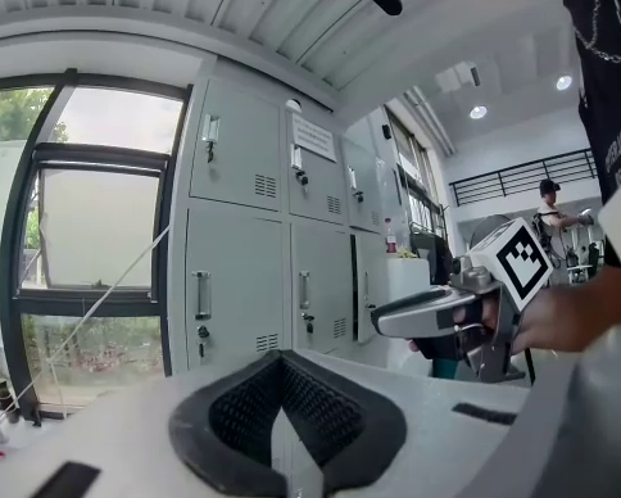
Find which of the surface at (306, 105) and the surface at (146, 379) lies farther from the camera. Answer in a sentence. That would be the surface at (306, 105).
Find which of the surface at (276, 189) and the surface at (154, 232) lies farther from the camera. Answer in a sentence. That would be the surface at (154, 232).
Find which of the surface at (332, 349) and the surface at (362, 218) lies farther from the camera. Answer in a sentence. That would be the surface at (362, 218).
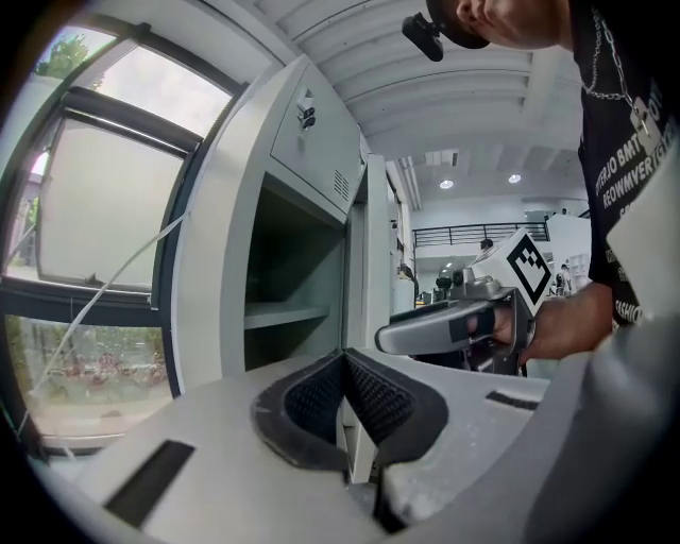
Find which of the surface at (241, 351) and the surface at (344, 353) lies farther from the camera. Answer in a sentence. That would be the surface at (241, 351).
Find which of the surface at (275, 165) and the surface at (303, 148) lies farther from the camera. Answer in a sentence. That would be the surface at (303, 148).
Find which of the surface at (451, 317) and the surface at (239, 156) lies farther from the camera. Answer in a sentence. That would be the surface at (239, 156).
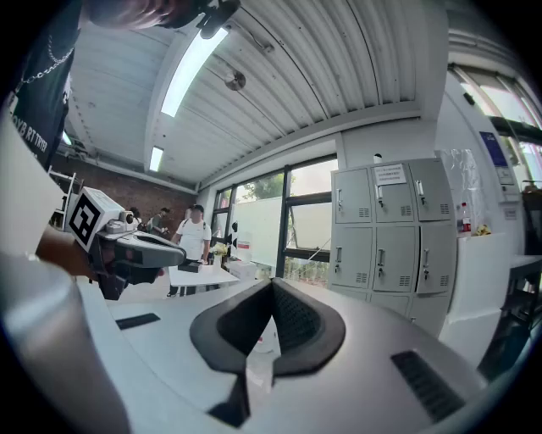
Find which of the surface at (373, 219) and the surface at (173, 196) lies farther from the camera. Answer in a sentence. That would be the surface at (173, 196).
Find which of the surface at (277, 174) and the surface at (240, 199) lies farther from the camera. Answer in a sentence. That would be the surface at (240, 199).
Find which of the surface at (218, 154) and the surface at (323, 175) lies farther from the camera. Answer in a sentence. That would be the surface at (218, 154).
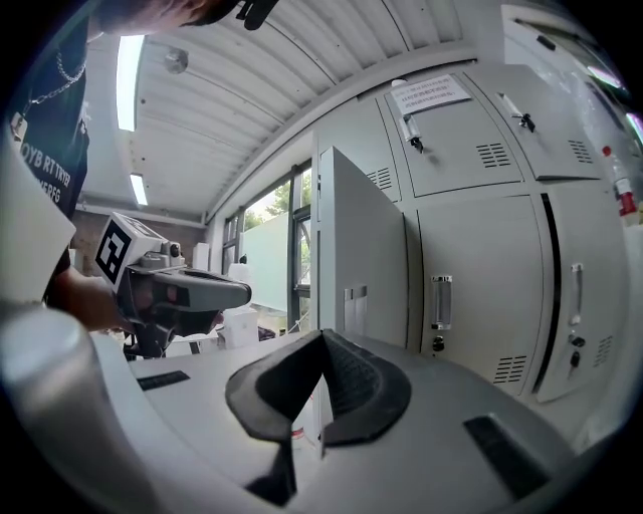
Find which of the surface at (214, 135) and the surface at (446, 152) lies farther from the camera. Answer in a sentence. That would be the surface at (214, 135).
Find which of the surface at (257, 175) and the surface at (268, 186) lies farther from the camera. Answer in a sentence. That would be the surface at (268, 186).
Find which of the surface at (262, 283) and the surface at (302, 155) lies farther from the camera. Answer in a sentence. That would be the surface at (262, 283).
